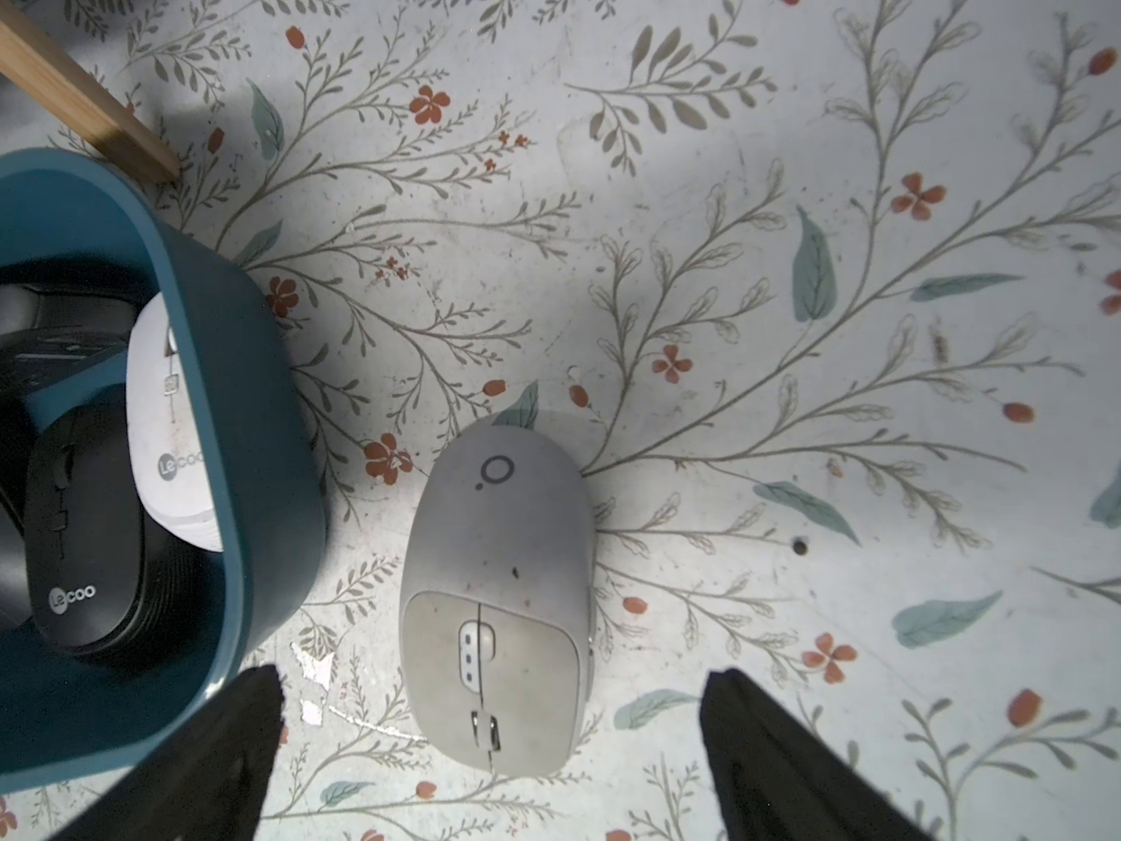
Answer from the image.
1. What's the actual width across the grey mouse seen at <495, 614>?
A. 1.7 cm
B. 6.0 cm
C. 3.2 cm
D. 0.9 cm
B. 6.0 cm
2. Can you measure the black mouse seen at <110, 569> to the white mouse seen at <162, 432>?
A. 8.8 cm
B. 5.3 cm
B. 5.3 cm
